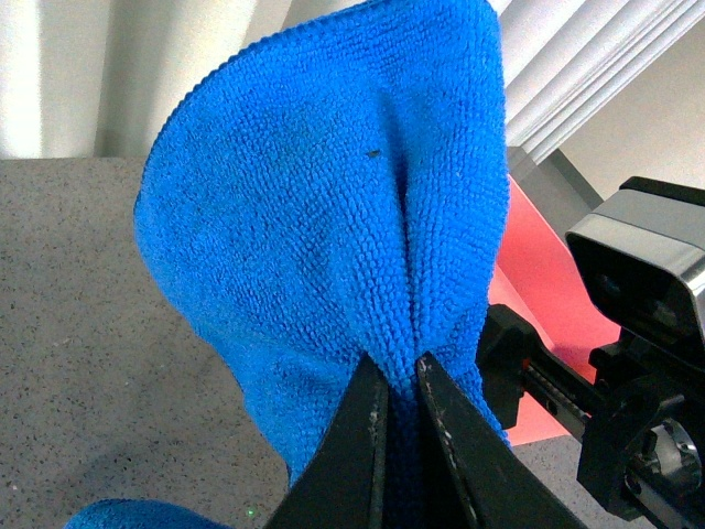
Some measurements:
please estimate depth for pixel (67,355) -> ~32.0 centimetres
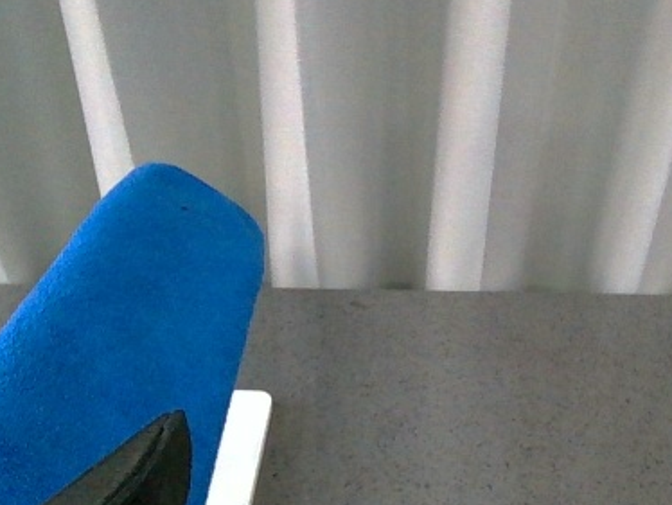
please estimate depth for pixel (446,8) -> ~54.8 centimetres
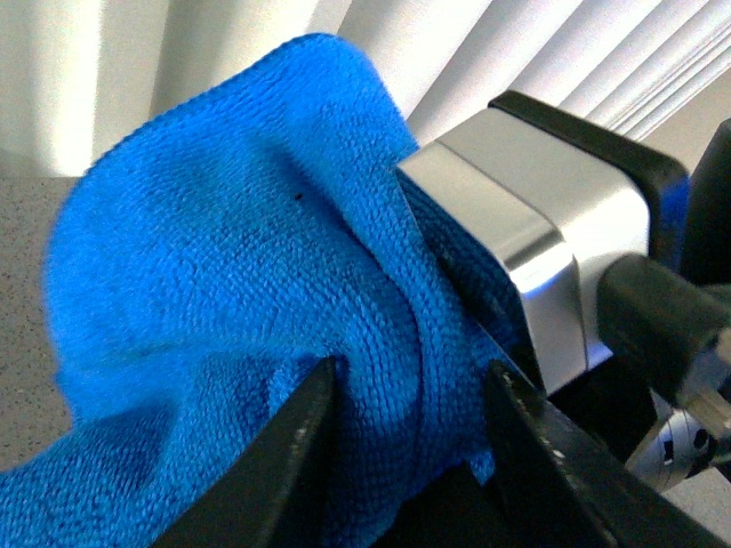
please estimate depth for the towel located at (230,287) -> ~10.6 centimetres
